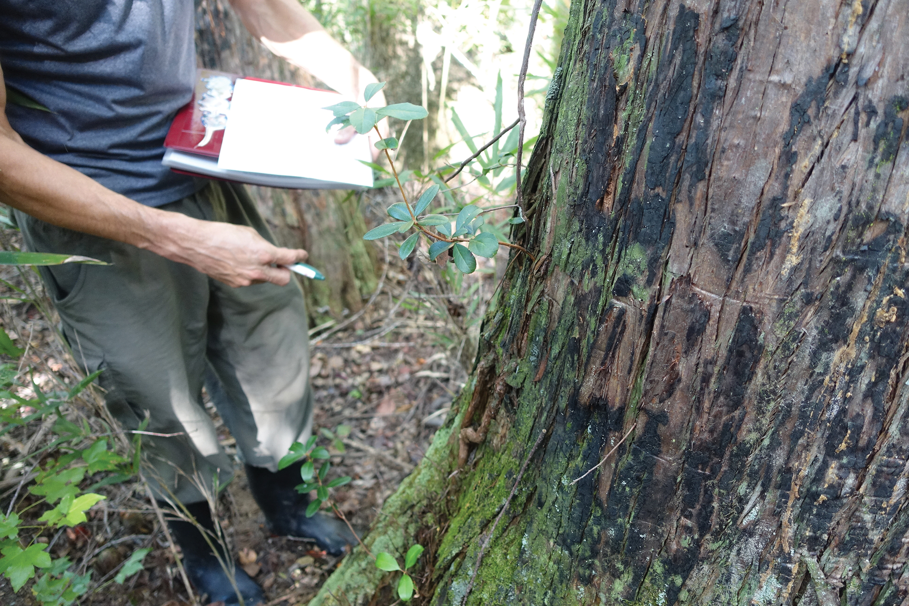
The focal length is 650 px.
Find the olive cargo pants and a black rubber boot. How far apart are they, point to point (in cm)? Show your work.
Olive cargo pants: at (186, 345), depth ≈ 121.7 cm
Black rubber boot: at (295, 510), depth ≈ 148.9 cm
Offset in the image plane ≈ 42.0 cm
Depth offset = 148.9 − 121.7 = 27.2 cm
Distance = √(offset in the image plane² + depth offset²) = √(42.0² + 27.2²) = 50.0 cm
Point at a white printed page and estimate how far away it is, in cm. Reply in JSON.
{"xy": [289, 135], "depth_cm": 110.0}
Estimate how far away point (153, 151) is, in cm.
108.1
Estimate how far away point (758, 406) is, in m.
0.70
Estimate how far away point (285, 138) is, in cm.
109.5
